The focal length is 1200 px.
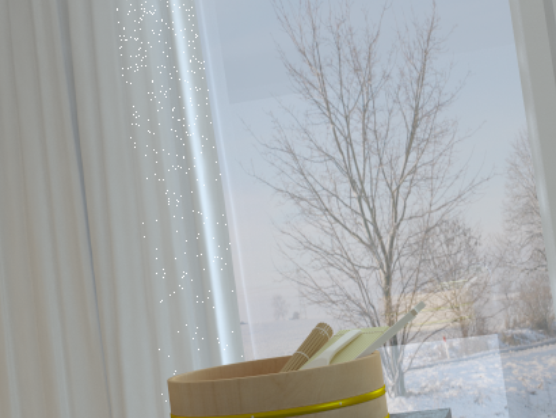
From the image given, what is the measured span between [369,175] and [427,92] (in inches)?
11.4

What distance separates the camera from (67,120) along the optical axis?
11.4ft

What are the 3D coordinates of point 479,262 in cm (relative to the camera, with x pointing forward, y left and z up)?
(339, -57, -15)

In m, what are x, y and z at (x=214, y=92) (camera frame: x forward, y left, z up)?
(3.56, 0.19, 0.34)

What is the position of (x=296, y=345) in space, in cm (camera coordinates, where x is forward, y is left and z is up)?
(349, -5, -40)

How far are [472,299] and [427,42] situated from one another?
2.43 ft

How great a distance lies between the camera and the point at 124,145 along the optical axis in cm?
343

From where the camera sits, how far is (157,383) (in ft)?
11.0

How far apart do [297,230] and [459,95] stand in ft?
1.98

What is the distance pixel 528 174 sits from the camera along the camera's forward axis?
3.36 meters

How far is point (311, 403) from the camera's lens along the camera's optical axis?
1927mm

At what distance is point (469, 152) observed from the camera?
11.1 ft

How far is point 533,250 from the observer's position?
3.35m

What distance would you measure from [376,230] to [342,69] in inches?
18.7

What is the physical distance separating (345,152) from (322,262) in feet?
1.07

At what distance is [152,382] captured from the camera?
11.1 ft

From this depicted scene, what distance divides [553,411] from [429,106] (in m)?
0.92

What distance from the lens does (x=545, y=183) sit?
3.33 metres
